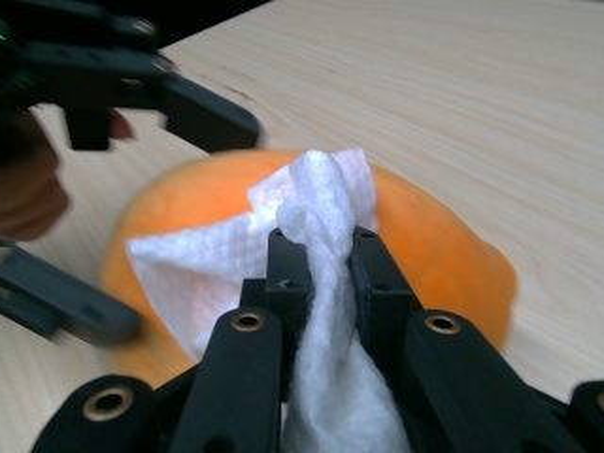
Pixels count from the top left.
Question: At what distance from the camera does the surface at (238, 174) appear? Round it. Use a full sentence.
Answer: The range from the camera to the surface at (238, 174) is 5 inches.

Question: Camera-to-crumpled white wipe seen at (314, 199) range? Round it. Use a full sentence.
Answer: In this image, the depth of the crumpled white wipe seen at (314, 199) is roughly 4 inches.

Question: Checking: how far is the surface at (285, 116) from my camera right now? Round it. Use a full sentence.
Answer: The distance from the camera to the surface at (285, 116) comes out to 14 inches.

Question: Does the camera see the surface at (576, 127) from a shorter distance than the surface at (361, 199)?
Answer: No

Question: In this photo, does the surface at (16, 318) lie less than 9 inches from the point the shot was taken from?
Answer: Yes

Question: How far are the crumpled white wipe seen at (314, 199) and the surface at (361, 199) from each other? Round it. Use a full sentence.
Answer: The crumpled white wipe seen at (314, 199) and the surface at (361, 199) sit about 1 inch from each other.

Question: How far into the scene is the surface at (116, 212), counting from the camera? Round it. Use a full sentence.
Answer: Relative to the camera, the surface at (116, 212) sits at a depth of 11 inches.

